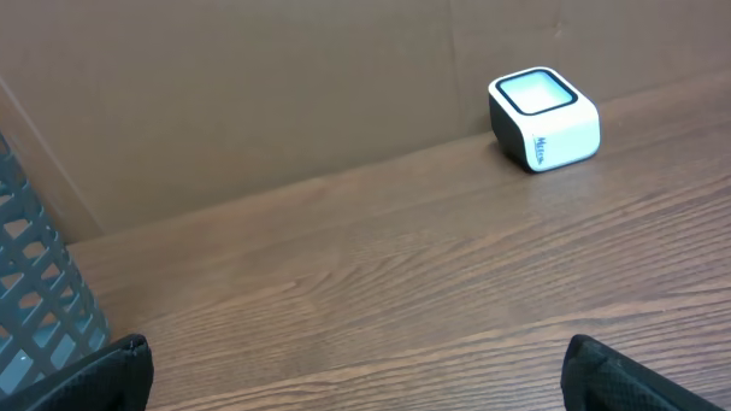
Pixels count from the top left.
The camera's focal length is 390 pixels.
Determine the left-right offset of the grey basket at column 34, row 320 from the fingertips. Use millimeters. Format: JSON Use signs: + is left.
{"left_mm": 217}
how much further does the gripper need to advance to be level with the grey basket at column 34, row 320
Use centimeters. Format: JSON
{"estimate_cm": 13.7}
